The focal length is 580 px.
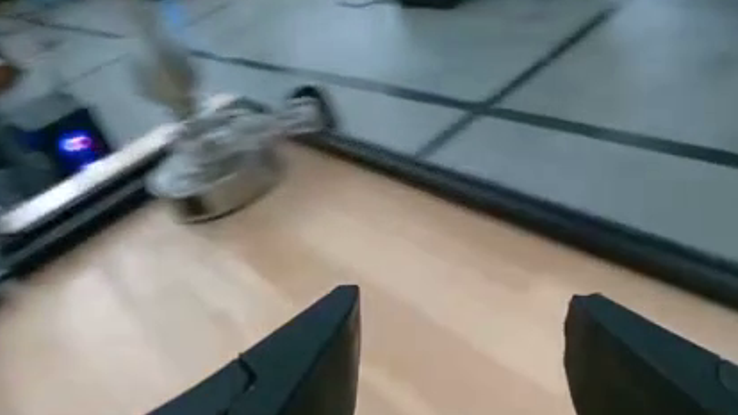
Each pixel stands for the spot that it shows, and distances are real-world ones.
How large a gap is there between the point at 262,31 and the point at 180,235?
4.01 m

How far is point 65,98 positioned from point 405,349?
2.39 metres

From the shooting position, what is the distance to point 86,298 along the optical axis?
53.3 cm

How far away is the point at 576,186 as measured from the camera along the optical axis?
1789mm

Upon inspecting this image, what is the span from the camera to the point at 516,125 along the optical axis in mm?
2190

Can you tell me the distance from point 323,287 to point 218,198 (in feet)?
0.58

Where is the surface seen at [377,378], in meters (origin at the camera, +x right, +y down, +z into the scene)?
(0.005, 0.105, 0.354)

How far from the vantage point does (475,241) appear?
16.76 inches

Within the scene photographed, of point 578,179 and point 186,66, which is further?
point 578,179

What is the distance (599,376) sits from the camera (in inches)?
3.37

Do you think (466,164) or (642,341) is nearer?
(642,341)

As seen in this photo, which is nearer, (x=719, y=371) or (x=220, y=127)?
(x=719, y=371)

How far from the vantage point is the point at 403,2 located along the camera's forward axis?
3732 millimetres

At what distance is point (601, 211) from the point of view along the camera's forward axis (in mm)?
1660

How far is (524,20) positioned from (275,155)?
271.4 centimetres

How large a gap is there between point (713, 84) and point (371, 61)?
1745 mm

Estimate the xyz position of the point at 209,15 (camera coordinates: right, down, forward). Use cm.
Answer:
(-138.9, -168.7, 520.1)

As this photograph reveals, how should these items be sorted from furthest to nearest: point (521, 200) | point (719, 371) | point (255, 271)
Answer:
point (255, 271) → point (521, 200) → point (719, 371)

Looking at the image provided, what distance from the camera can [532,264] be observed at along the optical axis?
388 millimetres

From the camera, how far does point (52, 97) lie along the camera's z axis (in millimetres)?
2424

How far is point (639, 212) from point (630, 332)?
168.9 cm

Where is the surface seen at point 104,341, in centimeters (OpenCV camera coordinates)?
(-20.9, 10.6, 47.3)

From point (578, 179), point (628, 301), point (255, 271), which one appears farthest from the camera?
point (578, 179)
